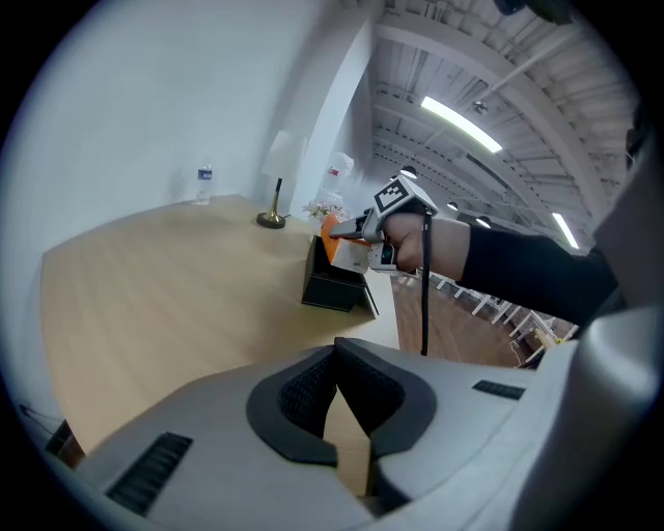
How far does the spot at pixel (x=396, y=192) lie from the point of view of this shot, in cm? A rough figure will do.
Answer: About 22 cm.
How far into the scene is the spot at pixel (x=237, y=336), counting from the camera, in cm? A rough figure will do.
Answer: About 23 cm.
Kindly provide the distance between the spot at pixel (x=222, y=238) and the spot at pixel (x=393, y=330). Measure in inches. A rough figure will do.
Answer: About 23 in.
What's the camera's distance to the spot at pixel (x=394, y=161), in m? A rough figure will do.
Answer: About 4.63 m.
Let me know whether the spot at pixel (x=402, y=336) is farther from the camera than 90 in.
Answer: No.
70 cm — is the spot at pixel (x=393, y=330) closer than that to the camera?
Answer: Yes.
